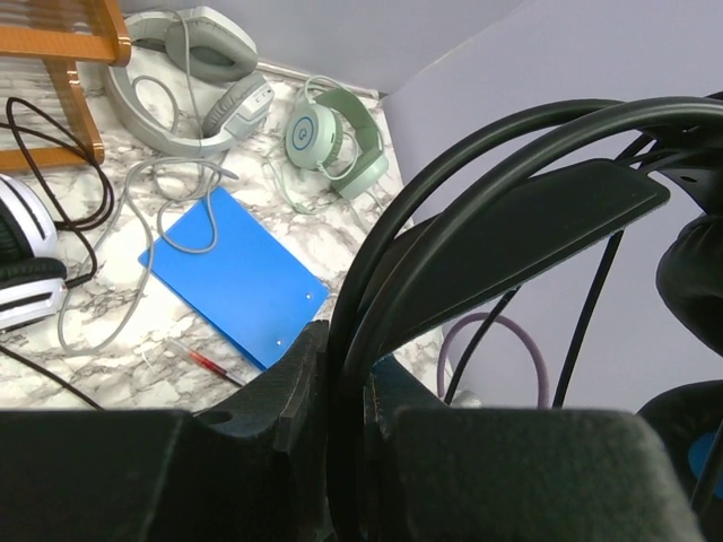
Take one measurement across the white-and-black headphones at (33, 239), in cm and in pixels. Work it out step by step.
Real size ≈ 11.2 cm
Endpoints: (33, 192), (33, 321)
Size in the image = 321 - 192 = 129 px
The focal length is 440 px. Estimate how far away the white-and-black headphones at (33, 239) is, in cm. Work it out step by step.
Distance = focal length · real size / size in the image = 440 · 11.2 / 129 = 38.2 cm
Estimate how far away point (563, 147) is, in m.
0.098
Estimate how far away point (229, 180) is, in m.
0.635
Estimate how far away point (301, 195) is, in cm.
72.3
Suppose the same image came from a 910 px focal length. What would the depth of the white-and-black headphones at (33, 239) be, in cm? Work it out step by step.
Distance = focal length · real size / size in the image = 910 · 11.2 / 129 = 79.0 cm
